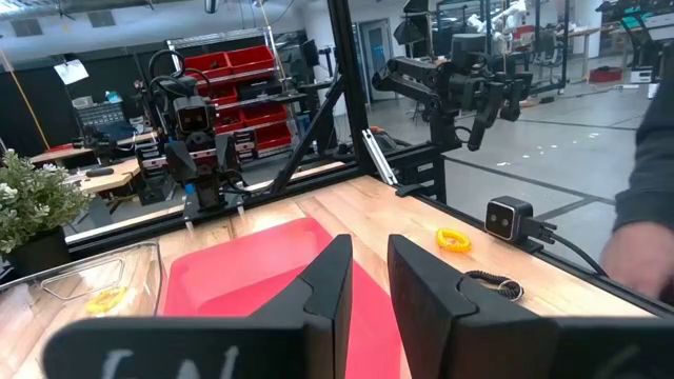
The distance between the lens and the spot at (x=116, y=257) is 638 millimeters.
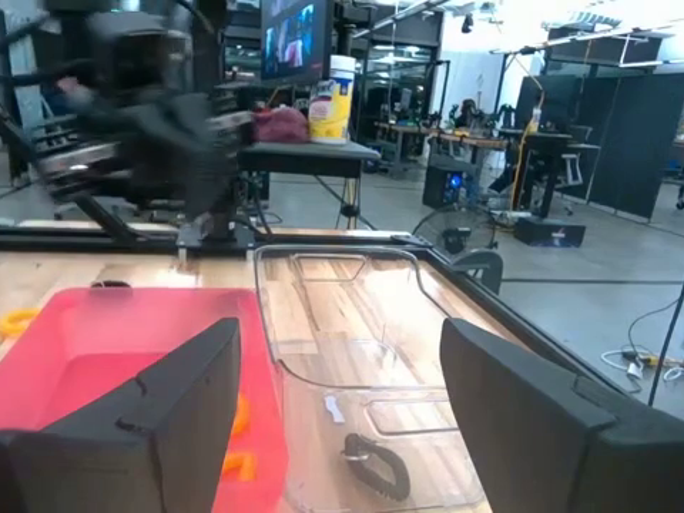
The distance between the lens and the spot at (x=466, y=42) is 5117 millimeters.
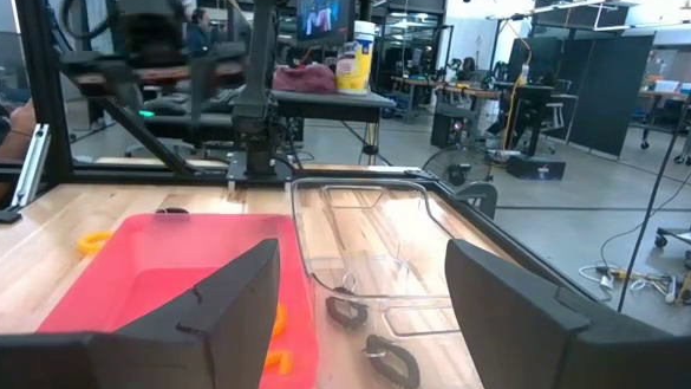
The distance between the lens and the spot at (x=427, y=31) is 5087 millimeters.
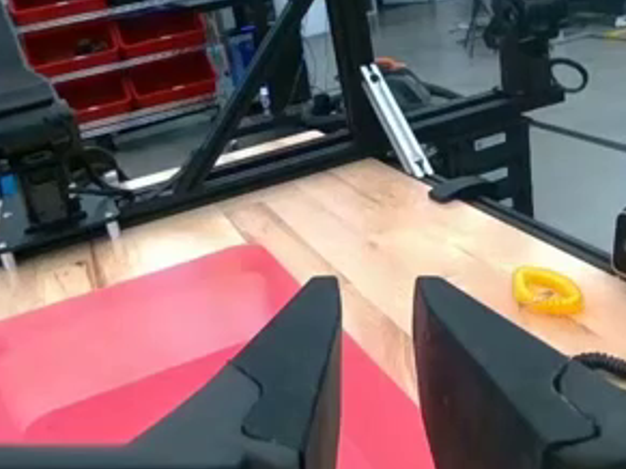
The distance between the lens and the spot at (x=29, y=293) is 650 millimeters.
